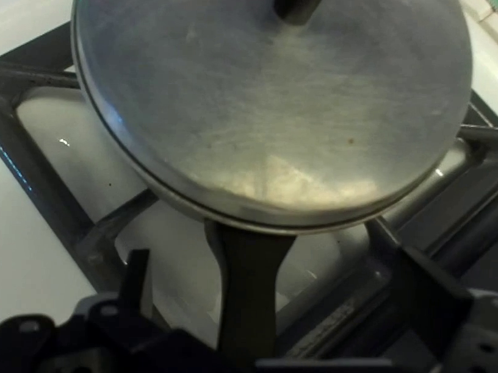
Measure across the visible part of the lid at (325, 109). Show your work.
Actual size ≈ 13.8 cm
Edge pixels: (96, 109), (465, 109)
Apparent size = 465 - 96 = 369 px
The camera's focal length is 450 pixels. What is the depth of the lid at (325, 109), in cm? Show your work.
Depth = focal length × actual size / apparent size = 450 × 13.8 / 369 = 16.8 cm
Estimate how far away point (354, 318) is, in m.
0.238
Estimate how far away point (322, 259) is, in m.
0.251
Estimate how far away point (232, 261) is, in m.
0.164
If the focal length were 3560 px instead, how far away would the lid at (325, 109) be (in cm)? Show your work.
Depth = focal length × actual size / apparent size = 3560 × 13.8 / 369 = 133.1 cm
